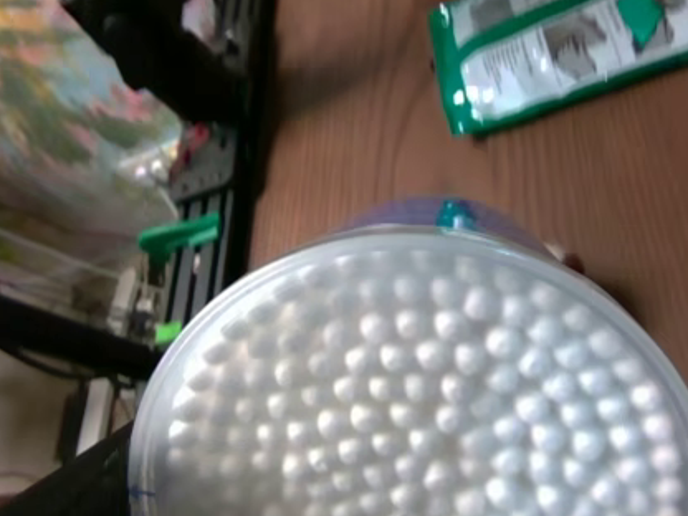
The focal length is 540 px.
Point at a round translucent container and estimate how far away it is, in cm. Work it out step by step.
Pixel: (415, 401)
Edges: (148, 391), (687, 391)
Span in pixels = 687 - 148 = 539 px
Physical span ≈ 7.2 cm
Depth = focal length * physical span / span in pixels = 540 * 7.2 / 539 = 7.2 cm
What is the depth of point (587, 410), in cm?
7.1
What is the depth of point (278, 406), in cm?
7.3
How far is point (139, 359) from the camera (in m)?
0.354
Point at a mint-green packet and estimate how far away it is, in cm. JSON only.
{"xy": [578, 28], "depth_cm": 35.1}
